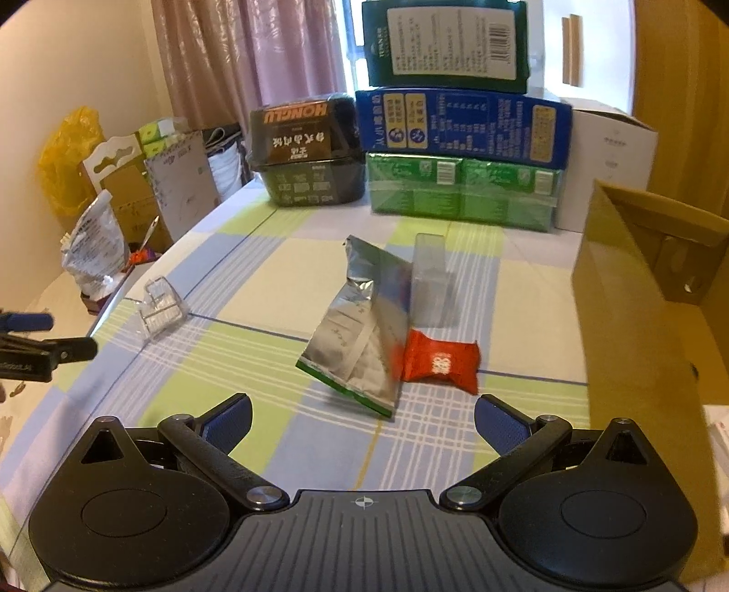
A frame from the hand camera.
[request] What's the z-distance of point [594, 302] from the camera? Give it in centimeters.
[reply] Approx. 24.8 cm.
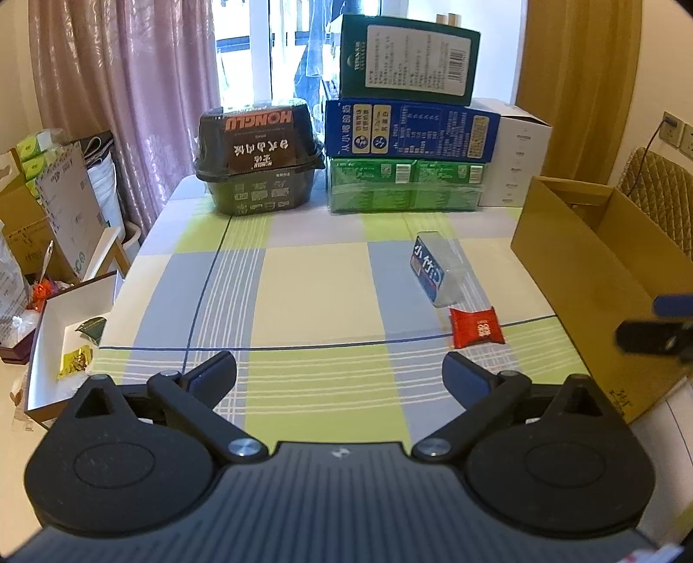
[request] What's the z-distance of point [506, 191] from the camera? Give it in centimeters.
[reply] Approx. 52.4 cm.
